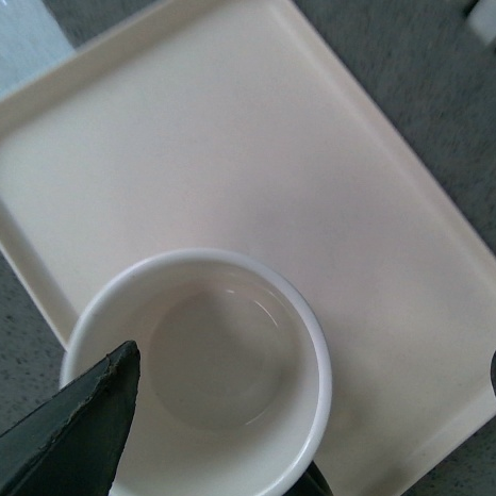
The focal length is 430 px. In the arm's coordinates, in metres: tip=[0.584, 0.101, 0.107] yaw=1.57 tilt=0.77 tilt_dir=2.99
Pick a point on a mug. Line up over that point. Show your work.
Mug: pixel (230, 420)
Spot straight below the gripper: (256, 359)
Error right in the image ≈ -0.013 m
Error up in the image ≈ -0.033 m
Image right, in the arm's axes = (cos(yaw), sin(yaw)) = (cos(1.57), sin(1.57)) = (0.001, 1.000)
Image up, in the arm's axes = (-sin(yaw), cos(yaw)) = (-1.000, 0.001)
Move = error right · image right + error up · image up = -0.013 · (0.001, 1.000) + (-0.033) · (-1.000, 0.001) = (0.033, -0.013) m
New position = tip + move = (0.584, 0.101) + (0.033, -0.013) = (0.617, 0.088) m
Distance to move = √(0.033² + (-0.013)²) = 0.035 m
Lined up to begin with (within 0.02 m)? 0.035 ≥ 0.02, so no
